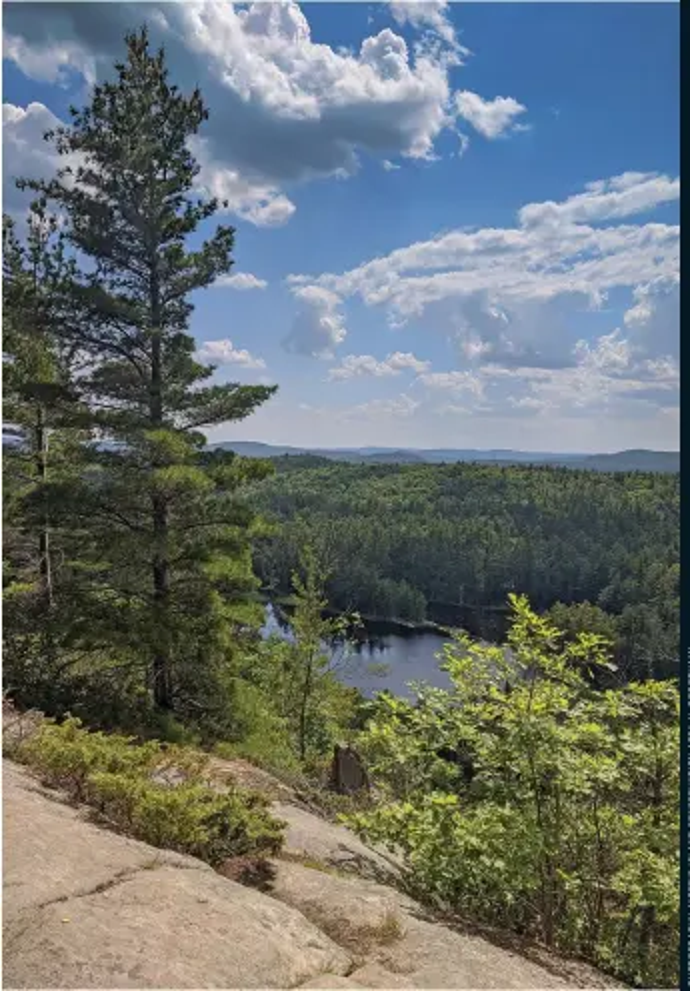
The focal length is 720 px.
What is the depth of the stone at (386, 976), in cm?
393.6
